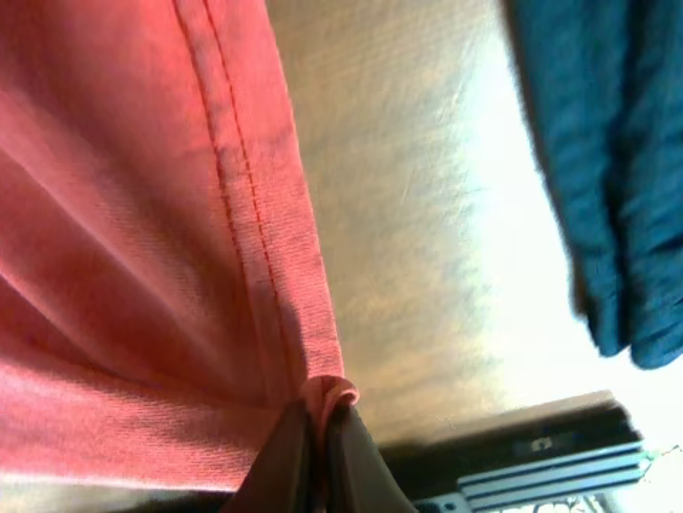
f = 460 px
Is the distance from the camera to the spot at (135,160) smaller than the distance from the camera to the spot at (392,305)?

yes

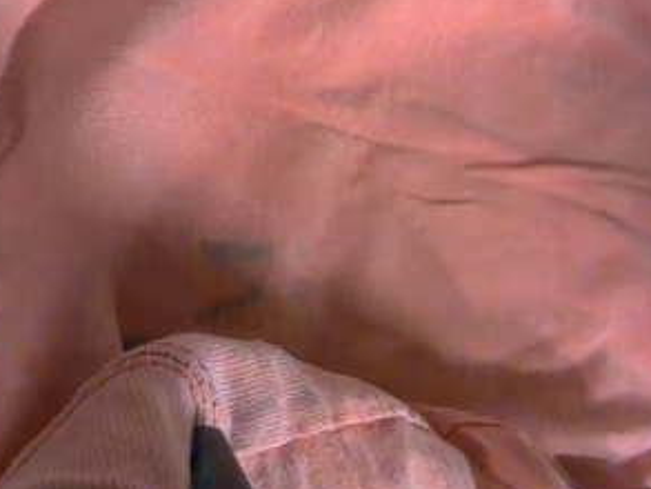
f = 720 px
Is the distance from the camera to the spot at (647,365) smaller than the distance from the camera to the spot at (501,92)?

no

